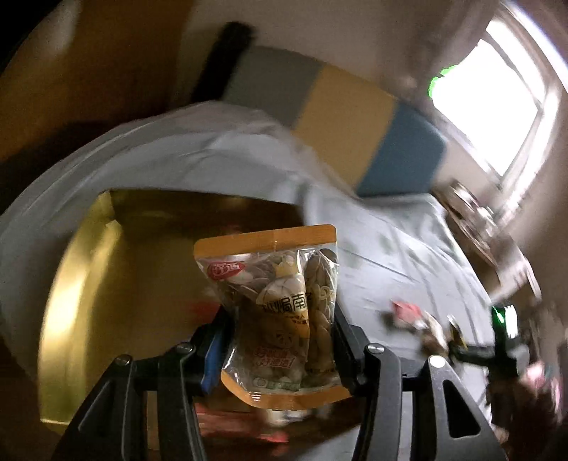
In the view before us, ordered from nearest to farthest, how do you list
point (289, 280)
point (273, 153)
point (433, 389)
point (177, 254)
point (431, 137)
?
point (433, 389)
point (289, 280)
point (177, 254)
point (273, 153)
point (431, 137)

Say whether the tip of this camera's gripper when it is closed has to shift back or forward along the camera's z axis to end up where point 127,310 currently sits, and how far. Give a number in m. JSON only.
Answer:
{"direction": "forward", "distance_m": 0.045}

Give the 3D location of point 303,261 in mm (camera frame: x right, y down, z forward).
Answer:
(11, 6, 92)

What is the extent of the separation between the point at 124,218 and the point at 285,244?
25.8cm

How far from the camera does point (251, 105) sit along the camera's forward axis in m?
0.820

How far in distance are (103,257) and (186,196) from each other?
0.131 metres

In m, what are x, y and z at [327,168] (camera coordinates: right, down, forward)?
(0.218, -0.347, 0.894)

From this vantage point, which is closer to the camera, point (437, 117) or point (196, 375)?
point (196, 375)

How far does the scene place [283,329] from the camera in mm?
90

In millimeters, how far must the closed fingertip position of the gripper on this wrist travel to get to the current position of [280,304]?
45

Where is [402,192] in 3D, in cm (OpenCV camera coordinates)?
(61.6, -27.6, 93.2)

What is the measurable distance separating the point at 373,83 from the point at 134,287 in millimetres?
1085

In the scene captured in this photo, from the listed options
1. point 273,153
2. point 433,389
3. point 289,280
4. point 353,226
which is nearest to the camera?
point 433,389

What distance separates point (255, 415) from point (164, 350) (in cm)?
10.0

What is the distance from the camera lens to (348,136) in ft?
2.738

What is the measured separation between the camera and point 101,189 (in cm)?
26.0

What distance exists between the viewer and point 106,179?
276 millimetres

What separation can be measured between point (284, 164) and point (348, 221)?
0.812 ft

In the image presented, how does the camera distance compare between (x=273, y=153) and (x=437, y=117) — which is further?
(x=437, y=117)

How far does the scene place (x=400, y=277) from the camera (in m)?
0.375

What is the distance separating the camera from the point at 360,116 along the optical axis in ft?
2.555

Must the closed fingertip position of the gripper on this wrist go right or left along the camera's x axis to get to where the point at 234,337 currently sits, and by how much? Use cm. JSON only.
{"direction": "left", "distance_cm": 2.0}

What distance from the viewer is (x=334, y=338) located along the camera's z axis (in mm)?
89

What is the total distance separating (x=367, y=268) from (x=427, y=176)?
885mm

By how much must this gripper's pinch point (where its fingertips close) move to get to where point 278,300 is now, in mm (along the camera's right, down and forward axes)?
(0, -13, -44)

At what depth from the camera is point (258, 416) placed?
0.456 ft

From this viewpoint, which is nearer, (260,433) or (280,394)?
(280,394)
